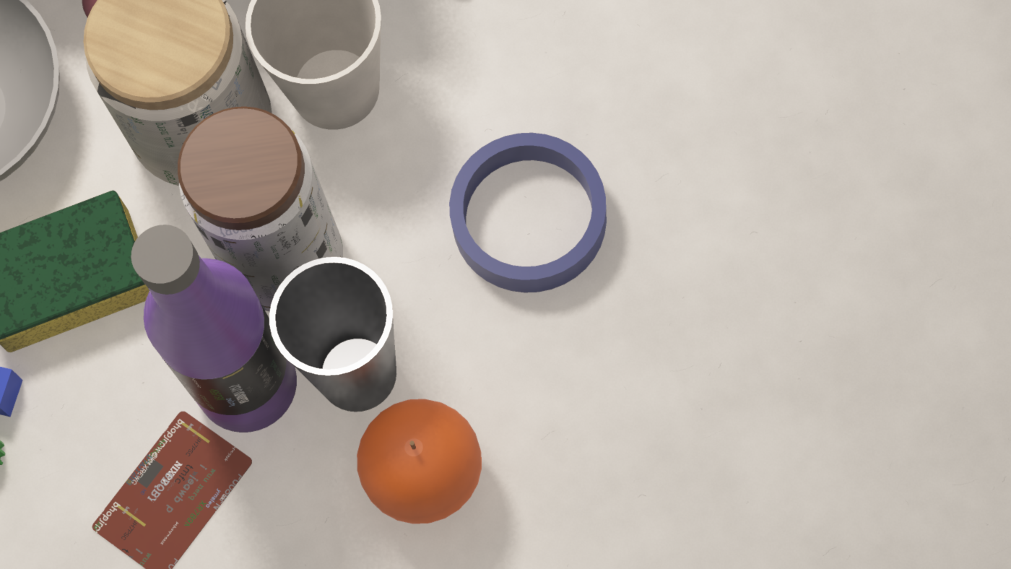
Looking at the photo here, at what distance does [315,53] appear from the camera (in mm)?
1263

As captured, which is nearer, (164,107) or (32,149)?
(164,107)

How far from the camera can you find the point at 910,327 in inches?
46.97

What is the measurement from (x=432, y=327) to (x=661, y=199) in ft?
0.515

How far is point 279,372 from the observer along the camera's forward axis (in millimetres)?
1150

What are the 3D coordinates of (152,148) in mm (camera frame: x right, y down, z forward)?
(-204, -79, 1186)

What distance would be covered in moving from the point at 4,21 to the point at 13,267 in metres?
0.166

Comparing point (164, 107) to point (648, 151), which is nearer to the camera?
point (164, 107)

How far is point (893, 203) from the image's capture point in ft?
3.994

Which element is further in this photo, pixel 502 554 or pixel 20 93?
pixel 20 93

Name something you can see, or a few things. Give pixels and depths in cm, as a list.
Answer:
- bottle (212, 332): 104.6 cm
- card (172, 494): 118.5 cm

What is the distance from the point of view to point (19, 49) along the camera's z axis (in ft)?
4.155

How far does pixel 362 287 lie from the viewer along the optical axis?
1128 millimetres

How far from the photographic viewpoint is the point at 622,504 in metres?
1.170

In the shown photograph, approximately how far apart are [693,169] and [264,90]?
0.859 feet

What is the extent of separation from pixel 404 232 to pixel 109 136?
0.194m

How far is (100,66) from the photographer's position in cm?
113.2

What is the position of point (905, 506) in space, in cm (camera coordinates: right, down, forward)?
(22.6, 12.6, 116.0)
